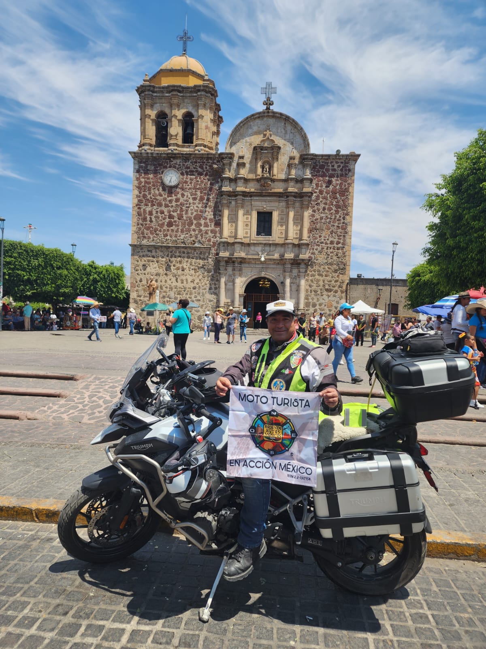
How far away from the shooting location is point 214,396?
2.83 m

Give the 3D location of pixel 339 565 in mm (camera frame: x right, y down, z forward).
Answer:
(623, 1545, 2617)

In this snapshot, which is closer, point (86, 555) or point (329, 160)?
point (86, 555)

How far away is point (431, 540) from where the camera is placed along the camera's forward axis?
323 cm

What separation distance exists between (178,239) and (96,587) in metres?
26.2

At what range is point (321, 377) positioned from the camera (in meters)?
2.58

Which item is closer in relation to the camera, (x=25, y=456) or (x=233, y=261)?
(x=25, y=456)

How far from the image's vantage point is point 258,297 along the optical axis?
28.8 metres

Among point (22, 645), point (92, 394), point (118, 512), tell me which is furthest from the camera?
point (92, 394)

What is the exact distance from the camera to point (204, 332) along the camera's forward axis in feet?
70.5

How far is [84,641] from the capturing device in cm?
228

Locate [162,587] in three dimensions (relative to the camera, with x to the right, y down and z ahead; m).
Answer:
(-0.54, 1.78, 2.76)

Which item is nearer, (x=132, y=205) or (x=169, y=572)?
(x=169, y=572)

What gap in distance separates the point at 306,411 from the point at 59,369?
7878 mm

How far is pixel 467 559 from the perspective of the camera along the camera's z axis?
10.5 ft

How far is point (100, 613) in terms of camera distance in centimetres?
249

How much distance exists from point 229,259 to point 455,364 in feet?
82.3

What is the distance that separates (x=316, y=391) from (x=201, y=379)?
765mm

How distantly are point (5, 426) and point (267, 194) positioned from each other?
24200 millimetres

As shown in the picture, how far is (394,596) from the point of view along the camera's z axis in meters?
2.74

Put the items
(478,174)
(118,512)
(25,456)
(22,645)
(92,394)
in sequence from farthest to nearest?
(478,174), (92,394), (25,456), (118,512), (22,645)

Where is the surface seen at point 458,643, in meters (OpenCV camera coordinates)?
(1.25, 1.84, 2.36)

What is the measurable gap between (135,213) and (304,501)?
1089 inches
